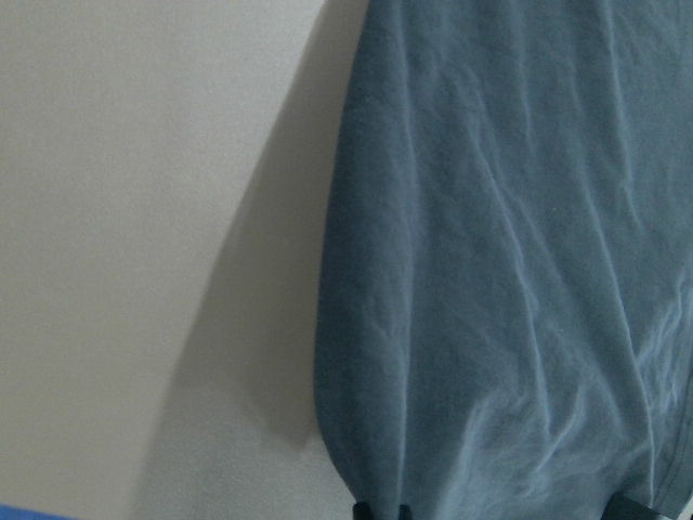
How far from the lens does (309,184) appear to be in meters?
0.183

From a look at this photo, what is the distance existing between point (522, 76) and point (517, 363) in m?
0.129

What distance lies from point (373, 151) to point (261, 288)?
6.5 centimetres

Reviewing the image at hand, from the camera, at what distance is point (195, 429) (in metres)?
0.172

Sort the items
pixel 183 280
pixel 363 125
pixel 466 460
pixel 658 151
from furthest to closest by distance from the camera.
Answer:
pixel 658 151 → pixel 466 460 → pixel 363 125 → pixel 183 280

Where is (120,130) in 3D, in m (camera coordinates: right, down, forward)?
(-0.068, -0.040, 0.152)

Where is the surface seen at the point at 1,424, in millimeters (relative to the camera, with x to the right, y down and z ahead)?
(-100, 46, 144)

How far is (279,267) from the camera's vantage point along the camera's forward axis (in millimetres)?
181

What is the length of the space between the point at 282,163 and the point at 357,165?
28mm

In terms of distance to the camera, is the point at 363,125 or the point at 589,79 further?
the point at 589,79

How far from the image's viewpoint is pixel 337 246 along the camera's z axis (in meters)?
0.180

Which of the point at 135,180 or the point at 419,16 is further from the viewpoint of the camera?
the point at 419,16

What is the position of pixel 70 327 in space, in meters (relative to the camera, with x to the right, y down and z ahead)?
(-0.083, 0.019, 0.151)

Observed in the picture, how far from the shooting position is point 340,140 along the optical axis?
0.614ft

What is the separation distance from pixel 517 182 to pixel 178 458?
0.592ft

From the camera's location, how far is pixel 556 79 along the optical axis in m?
0.239

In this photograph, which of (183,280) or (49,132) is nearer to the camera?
(49,132)

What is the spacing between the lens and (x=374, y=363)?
16.6 cm

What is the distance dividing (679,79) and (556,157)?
118 millimetres

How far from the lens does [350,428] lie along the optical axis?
160mm

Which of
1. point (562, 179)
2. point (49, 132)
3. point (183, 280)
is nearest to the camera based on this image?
point (49, 132)

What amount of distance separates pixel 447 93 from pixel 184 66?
0.340 feet

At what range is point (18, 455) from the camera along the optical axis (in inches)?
5.80
